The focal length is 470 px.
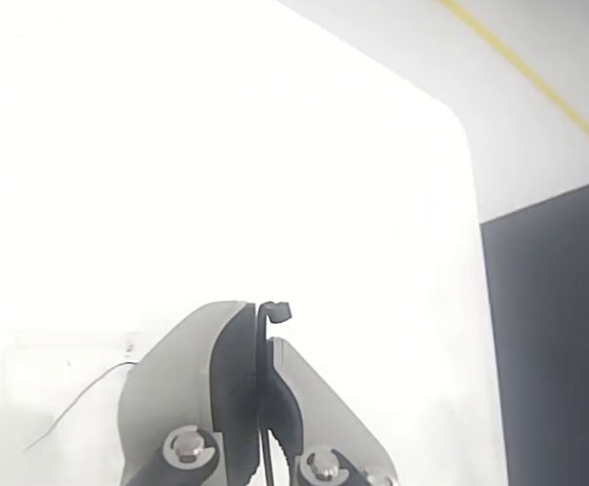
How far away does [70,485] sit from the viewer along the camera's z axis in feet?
0.859

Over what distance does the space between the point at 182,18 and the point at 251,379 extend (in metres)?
0.419

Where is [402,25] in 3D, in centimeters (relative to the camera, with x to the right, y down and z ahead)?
(44.0, -87.9, 216.0)

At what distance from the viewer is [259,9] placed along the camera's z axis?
53.2 centimetres

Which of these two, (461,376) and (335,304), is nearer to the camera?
(335,304)

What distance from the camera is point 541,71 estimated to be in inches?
122.59

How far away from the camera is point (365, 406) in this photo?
1.482 ft

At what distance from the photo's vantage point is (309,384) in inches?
4.40

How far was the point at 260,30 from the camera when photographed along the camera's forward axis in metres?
0.522

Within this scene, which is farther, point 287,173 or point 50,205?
point 287,173

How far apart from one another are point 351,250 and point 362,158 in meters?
0.120

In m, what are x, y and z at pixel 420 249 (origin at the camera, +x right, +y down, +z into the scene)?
(0.156, 0.009, 0.598)

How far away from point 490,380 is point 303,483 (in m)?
0.614

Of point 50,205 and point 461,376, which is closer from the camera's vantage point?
point 50,205

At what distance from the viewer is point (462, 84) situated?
7.795 ft

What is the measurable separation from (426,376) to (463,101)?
6.745ft

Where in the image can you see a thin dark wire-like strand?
(72, 404)

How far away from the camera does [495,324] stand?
0.906 metres
